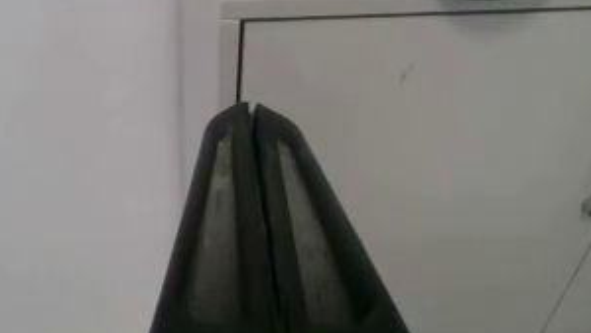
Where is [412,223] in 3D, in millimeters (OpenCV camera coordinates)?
(63, 31, 369)

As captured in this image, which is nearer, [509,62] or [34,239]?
[509,62]

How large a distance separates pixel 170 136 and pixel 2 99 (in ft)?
0.53

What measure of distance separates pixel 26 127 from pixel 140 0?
0.17 metres

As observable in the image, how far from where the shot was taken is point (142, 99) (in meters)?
0.58

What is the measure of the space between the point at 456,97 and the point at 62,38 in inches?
14.02

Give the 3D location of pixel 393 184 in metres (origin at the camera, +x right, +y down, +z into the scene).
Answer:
(0.049, 0.009, 0.344)

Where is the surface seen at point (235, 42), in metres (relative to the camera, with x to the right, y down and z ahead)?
(-0.026, -0.051, 0.262)

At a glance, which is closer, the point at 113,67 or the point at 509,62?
the point at 509,62

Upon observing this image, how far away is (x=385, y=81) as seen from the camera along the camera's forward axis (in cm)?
29.7

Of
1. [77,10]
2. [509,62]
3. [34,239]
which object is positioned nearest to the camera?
[509,62]

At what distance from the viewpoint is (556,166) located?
36.7cm

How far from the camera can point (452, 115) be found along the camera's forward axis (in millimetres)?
322

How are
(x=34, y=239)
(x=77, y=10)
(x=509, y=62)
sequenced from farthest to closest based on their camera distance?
(x=34, y=239) → (x=77, y=10) → (x=509, y=62)

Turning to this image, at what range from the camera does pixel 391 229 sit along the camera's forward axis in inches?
14.50

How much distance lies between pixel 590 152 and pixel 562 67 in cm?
6.8

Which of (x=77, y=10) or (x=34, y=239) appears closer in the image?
(x=77, y=10)

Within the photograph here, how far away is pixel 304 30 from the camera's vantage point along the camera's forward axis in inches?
10.56

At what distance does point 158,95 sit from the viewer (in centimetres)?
58.2

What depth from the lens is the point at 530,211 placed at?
0.39 metres

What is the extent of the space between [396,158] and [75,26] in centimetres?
32.6

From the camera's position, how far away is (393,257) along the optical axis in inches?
15.18

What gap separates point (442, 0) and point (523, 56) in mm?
56
